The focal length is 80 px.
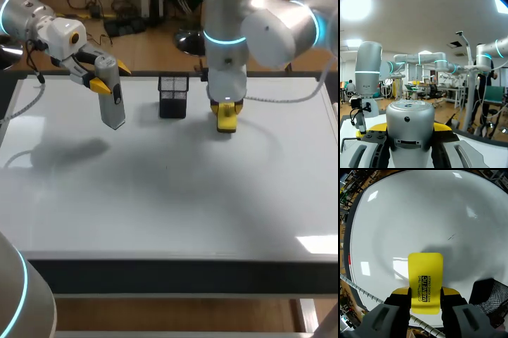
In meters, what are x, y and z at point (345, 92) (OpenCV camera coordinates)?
(-4.225, 0.385, 2.740)

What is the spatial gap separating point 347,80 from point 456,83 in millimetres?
5595

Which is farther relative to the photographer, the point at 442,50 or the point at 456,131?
the point at 442,50

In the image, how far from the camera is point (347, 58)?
2.677 metres

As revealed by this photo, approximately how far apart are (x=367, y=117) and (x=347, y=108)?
136.99 inches

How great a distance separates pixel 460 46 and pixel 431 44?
1381 mm

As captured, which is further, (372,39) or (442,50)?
(442,50)

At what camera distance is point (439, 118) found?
2099 mm

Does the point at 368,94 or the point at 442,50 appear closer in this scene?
the point at 368,94

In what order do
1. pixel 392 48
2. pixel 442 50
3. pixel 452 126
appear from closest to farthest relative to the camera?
pixel 452 126 < pixel 392 48 < pixel 442 50

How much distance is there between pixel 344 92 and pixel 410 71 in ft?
14.518

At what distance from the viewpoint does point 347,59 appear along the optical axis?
9.216 feet

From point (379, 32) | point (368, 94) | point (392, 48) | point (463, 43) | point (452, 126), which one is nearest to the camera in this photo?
point (368, 94)

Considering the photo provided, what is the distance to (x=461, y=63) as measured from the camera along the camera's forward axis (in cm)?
446.1

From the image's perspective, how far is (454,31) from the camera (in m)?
2.053

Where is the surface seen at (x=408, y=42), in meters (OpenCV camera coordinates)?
(-0.587, -1.739, 2.948)

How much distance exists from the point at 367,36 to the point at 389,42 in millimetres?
1001

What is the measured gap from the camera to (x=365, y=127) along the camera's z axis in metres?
0.210

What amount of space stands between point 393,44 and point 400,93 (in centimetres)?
218.7

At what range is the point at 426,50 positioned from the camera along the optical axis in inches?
151.74

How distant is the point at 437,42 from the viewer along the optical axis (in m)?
3.041

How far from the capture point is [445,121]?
74.85 inches

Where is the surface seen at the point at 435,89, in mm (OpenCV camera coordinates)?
(507, 235, 3484)
